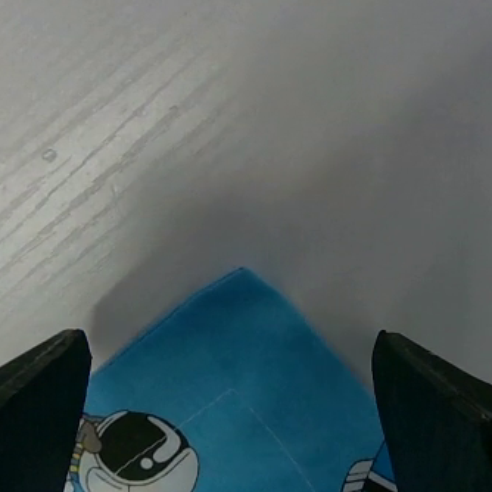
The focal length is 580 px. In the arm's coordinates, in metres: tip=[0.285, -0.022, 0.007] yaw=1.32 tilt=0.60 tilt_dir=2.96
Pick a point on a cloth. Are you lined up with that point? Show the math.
Cloth: pixel (230, 486)
Where the gripper would land if it went straight down: (228, 343)
Error right in the image ≈ 0.000 m
Error up in the image ≈ -0.041 m
Image right, in the arm's axes = (cos(yaw), sin(yaw)) = (cos(1.32), sin(1.32)) = (0.248, 0.969)
Image up, in the arm's axes = (-sin(yaw), cos(yaw)) = (-0.969, 0.248)
Move = error right * image right + error up * image up = 0.000 * (0.248, 0.969) + (-0.041) * (-0.969, 0.248) = (0.040, -0.010) m
Target = tip + move = (0.285, -0.022) + (0.040, -0.010) = (0.325, -0.032) m
Length of the move = sqrt(0.040^2 + (-0.010)^2) = 0.041 m
Lined up (within 0.02 m)? 0.041 >= 0.02, so no
